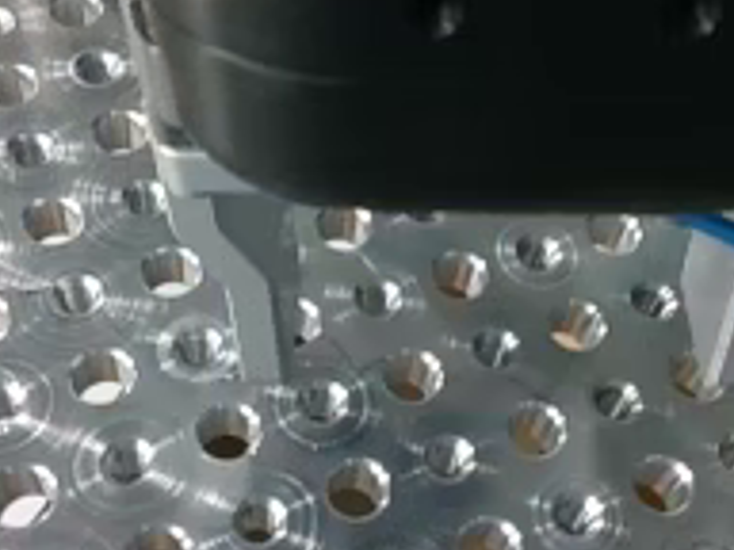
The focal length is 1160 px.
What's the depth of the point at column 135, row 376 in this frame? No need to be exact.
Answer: 169 millimetres
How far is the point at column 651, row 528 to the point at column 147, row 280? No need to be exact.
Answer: 83 millimetres
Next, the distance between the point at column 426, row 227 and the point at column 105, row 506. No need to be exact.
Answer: 66 millimetres
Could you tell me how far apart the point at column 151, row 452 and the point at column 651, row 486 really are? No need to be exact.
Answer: 73 millimetres
